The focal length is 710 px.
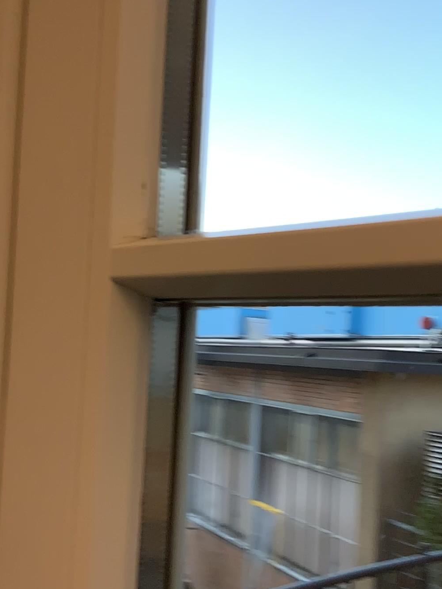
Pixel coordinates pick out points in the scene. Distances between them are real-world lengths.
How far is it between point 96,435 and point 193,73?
21 centimetres

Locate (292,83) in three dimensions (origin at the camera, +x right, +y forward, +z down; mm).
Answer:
(92, 923, -269)

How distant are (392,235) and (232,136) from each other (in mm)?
604

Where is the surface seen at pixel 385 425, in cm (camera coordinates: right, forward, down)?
(27, 116, 22)

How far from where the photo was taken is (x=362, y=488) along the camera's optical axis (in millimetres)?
1108

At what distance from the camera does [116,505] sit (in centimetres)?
35

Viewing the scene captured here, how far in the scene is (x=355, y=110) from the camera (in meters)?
1.07

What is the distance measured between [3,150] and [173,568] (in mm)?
255

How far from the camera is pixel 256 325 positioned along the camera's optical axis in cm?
86

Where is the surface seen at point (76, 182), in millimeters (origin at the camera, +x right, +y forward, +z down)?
(-76, 379, -59)

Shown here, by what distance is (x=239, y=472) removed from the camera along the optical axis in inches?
32.3

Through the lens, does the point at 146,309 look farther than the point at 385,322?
No

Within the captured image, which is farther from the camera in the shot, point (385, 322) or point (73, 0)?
point (385, 322)

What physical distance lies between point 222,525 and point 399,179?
674 millimetres

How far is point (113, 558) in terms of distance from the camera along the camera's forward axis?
1.14 feet

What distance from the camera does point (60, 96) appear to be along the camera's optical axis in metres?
0.39

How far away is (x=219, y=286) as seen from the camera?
1.03 ft

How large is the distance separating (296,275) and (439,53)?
1.18m

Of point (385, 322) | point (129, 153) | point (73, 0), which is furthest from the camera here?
point (385, 322)

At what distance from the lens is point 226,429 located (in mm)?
802

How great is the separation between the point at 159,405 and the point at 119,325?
0.05 meters

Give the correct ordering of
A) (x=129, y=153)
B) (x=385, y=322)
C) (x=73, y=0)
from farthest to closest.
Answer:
(x=385, y=322), (x=73, y=0), (x=129, y=153)
